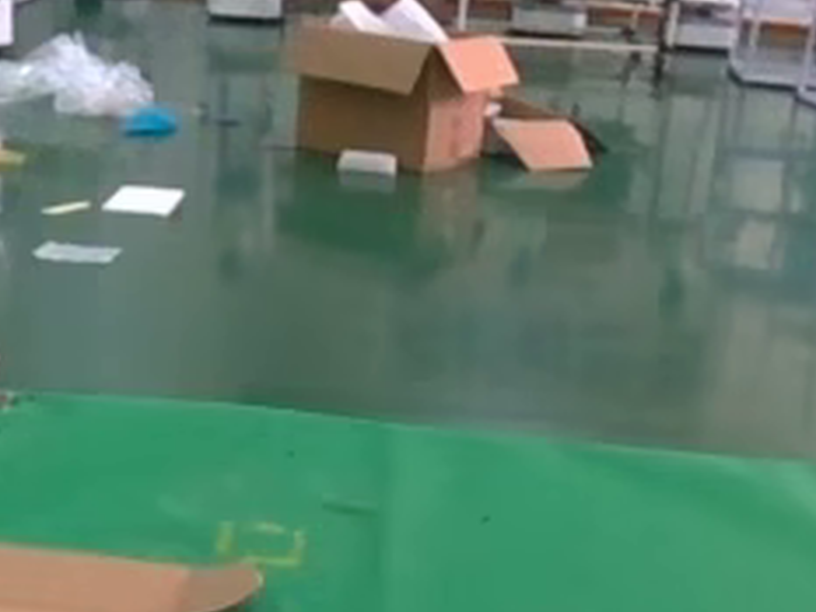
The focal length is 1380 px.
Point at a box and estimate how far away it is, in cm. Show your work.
Pixel: (397, 96)
Opposite edges: (302, 90), (487, 107)
Span in the image = √((487 − 302)² + (107 − 90)²) = 186 px
Physical span ≈ 55.8 cm
Depth = focal length × physical span ÷ span in the image = 1380 × 55.8 ÷ 186 = 414.0 cm
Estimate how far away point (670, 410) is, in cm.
272.6
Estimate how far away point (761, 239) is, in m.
3.719
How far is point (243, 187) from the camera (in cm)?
385.2
